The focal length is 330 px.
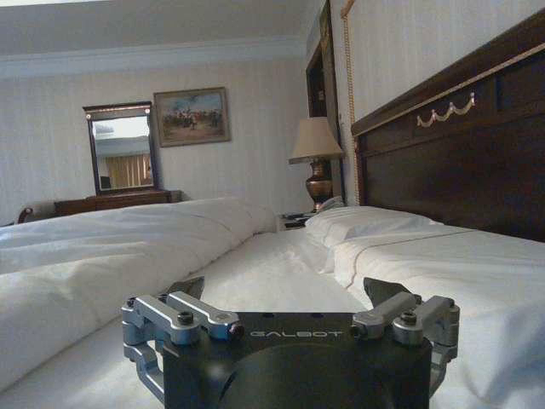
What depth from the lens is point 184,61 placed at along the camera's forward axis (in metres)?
3.698

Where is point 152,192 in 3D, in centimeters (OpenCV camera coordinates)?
(-114.1, -14.1, 332.2)

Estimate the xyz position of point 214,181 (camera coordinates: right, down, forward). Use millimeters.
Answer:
(-598, -296, 3797)

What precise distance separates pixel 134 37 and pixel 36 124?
146.5 centimetres

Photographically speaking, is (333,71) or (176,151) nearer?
(333,71)

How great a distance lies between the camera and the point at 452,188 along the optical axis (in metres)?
1.145

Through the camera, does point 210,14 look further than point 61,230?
Yes

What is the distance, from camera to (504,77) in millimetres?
865

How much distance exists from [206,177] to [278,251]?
255.3 cm

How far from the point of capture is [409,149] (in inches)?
56.81

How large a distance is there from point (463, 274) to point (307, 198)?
3.322m

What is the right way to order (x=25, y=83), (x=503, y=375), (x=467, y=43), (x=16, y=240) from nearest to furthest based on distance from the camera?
(x=503, y=375)
(x=16, y=240)
(x=467, y=43)
(x=25, y=83)

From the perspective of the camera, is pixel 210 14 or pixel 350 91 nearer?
pixel 350 91

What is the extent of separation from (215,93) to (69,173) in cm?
185.3

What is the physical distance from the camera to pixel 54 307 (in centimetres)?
61.5

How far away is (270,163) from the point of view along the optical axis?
12.513 feet

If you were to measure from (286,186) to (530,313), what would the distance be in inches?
136.03

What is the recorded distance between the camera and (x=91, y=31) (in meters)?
3.192

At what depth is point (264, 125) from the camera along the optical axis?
3.786m

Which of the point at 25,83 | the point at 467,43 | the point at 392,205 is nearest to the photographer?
the point at 467,43

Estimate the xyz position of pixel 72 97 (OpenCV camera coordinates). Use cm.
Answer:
(-213.9, -121.0, 366.5)

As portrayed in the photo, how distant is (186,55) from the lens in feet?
12.123

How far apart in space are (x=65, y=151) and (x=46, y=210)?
2.746 feet
